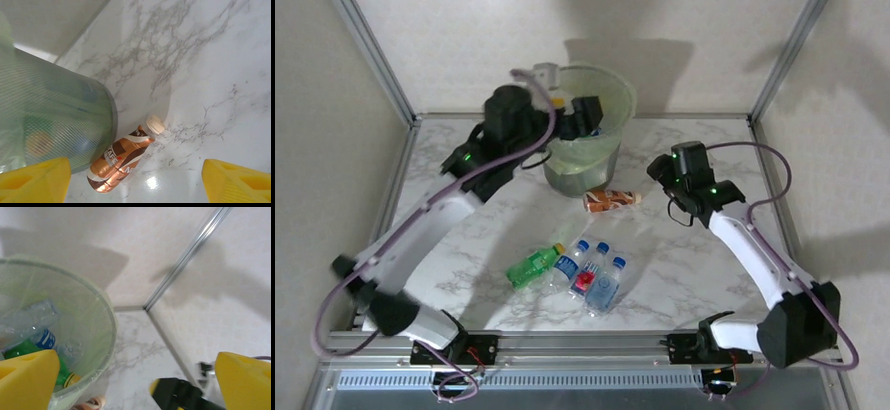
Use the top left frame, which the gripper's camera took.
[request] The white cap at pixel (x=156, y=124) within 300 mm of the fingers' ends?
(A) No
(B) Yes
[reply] (B) Yes
